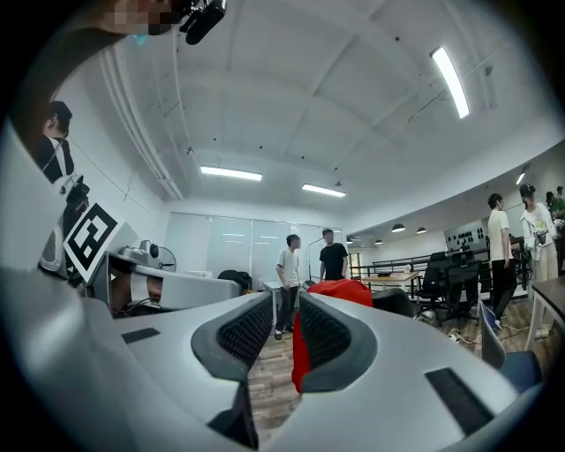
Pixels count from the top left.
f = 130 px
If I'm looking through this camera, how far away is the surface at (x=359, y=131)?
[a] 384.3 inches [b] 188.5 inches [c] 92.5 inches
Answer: c
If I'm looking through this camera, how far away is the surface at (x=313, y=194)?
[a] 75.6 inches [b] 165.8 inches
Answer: b
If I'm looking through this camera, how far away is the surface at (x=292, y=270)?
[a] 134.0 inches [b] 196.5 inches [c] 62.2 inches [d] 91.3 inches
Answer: d
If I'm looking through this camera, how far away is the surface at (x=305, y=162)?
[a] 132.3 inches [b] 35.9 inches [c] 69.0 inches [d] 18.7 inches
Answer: a
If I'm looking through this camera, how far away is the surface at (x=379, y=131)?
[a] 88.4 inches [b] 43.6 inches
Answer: a
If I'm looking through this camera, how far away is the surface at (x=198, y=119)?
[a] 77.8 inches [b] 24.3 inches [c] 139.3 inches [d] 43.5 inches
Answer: a
